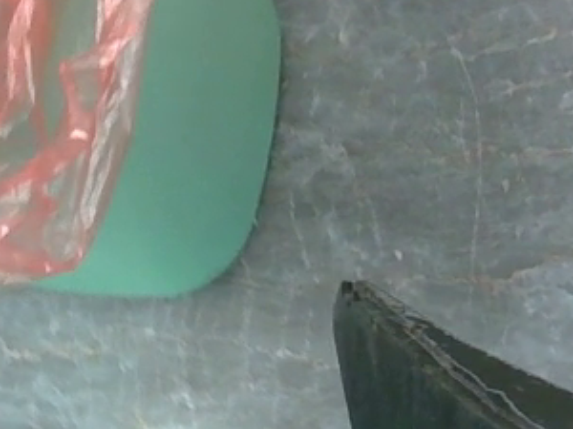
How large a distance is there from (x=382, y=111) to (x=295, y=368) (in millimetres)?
135

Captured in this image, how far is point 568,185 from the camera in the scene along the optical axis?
396 millimetres

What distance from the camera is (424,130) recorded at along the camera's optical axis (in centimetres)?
41.8

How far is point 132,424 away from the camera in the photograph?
401 mm

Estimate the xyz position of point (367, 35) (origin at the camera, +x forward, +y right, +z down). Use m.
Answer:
(0.440, 0.040, -0.093)

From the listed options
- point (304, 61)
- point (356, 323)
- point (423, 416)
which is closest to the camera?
point (423, 416)

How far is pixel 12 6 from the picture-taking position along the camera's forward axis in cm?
17.1

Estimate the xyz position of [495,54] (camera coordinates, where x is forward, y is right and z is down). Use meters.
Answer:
(0.423, 0.099, -0.078)

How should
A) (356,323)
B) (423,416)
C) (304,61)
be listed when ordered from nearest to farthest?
(423,416) → (356,323) → (304,61)

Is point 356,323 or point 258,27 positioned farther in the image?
point 258,27

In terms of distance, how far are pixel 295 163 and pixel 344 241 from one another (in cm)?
4.9

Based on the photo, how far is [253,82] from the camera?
38.6cm

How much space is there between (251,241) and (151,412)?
0.098 metres

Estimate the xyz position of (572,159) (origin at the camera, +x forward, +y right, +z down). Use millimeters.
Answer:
(399, 127, -25)

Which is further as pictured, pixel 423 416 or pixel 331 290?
pixel 331 290

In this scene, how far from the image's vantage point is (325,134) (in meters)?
0.428

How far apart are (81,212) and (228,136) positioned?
0.187 metres

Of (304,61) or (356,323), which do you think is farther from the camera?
(304,61)

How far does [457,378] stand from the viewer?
10.0cm

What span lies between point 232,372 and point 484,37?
206 mm

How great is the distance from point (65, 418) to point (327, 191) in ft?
0.574

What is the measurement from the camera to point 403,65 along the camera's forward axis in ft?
1.413

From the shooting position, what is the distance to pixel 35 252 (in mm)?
173
